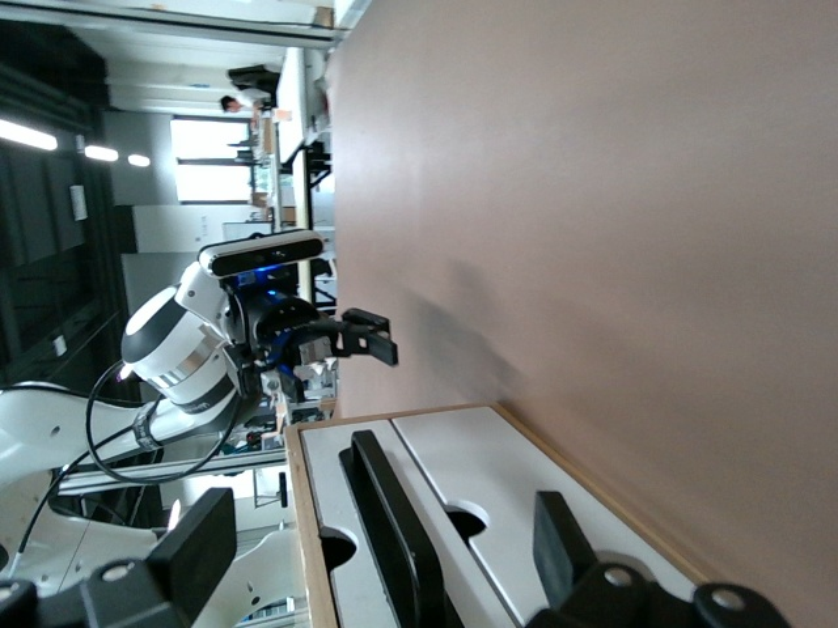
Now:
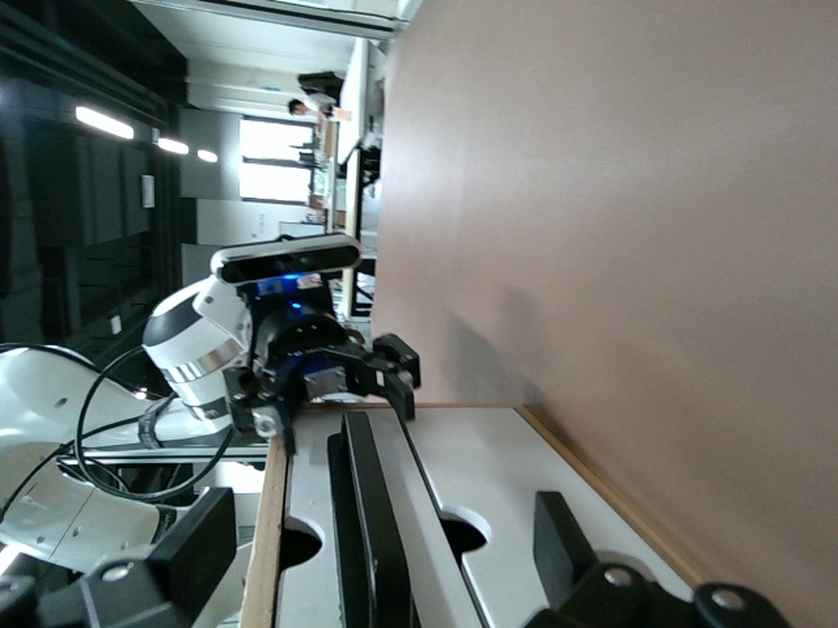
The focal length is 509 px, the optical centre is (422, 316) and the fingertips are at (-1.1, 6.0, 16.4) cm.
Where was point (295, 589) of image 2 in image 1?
[345, 583]
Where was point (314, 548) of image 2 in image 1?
[351, 551]
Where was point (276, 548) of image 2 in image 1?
[321, 554]
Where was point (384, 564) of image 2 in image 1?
[420, 555]
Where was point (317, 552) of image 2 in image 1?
[354, 553]
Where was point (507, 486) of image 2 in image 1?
[499, 481]
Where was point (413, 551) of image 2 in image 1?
[435, 542]
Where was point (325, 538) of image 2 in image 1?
[358, 541]
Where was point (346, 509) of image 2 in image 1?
[372, 516]
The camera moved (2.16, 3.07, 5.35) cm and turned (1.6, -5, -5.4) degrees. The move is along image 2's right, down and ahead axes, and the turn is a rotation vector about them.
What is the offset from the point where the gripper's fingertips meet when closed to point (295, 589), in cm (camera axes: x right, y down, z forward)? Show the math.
Same point in image 1: (345, 583)
Lens distortion: small
Corrected for the turn = (345, 583) rotated by (-1.6, 5, 5.4) degrees = (364, 592)
Disparity in x = 364 − 295 = 69 px
Pixels from centre = 364 − 422 = -58 px
Depth = (focal length × move right − pixels from centre × move ahead) / disparity = (509 × 2.16 − (-58) × 5.35) / 69 = (1099.44 − (-310.3)) / 69 = 1409.74 / 69 = 20.4 cm
Right of the camera ≈ -5.2 cm
Down from the camera ≈ 11.1 cm
From the fingertips = (right, down, depth) − fingertips = (-5.2, 11.1, 20.4) − (-1.1, 6.0, 16.4) = (-4.1, 5.1, 4.0) cm
Would closing now pinch that exact spot? no
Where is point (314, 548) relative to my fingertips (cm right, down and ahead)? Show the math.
Same point in image 1: (351, 551)
Lens distortion: small
Corrected for the turn = (351, 551) rotated by (-1.6, 5, 5.4) degrees = (373, 560)
Disparity in x = 373 − 314 = 59 px
Pixels from centre = 373 − 422 = -49 px
Depth = (focal length × move right − pixels from centre × move ahead) / disparity = (509 × 2.16 − (-49) × 5.35) / 59 = (1099.44 − (-262.15)) / 59 = 1361.59 / 59 = 23.1 cm
Right of the camera ≈ -4.9 cm
Down from the camera ≈ 10.7 cm
From the fingertips = (right, down, depth) − fingertips = (-4.9, 10.7, 23.1) − (-1.1, 6.0, 16.4) = (-3.8, 4.7, 6.7) cm
Would closing now pinch that exact spot? no
